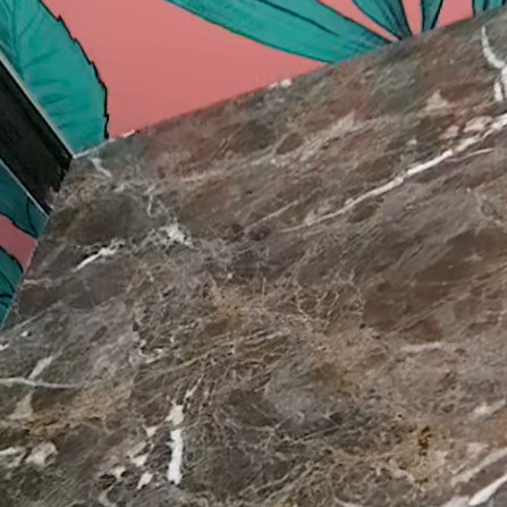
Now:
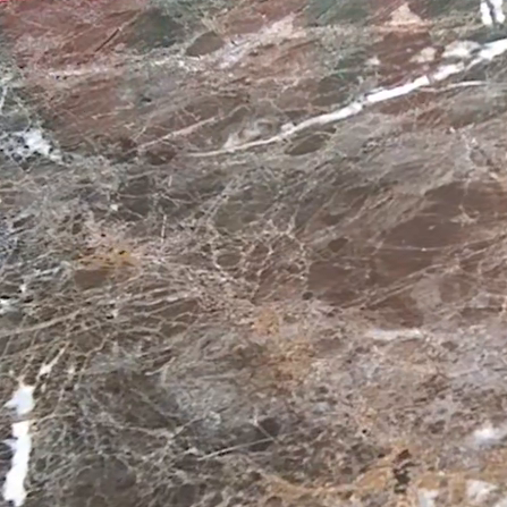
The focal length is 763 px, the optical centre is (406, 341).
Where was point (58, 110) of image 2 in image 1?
[188, 208]
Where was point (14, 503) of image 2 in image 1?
[174, 481]
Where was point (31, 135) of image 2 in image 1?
[171, 229]
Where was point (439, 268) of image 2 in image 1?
[455, 296]
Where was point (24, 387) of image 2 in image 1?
[176, 406]
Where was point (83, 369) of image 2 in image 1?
[213, 391]
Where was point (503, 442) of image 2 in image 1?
[493, 415]
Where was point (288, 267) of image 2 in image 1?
[349, 306]
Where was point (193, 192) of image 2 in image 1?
[283, 258]
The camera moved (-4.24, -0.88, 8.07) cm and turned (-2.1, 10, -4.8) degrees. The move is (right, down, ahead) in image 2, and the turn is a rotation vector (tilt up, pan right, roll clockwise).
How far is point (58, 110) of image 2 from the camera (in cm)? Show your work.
In image 1: (188, 208)
Lens distortion: small, but non-square pixels can throw off triangulation
Depth by eye ≈ 31.2 cm
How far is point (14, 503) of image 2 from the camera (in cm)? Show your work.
In image 1: (174, 481)
Lens distortion: small, but non-square pixels can throw off triangulation
Depth by eye ≈ 20.2 cm
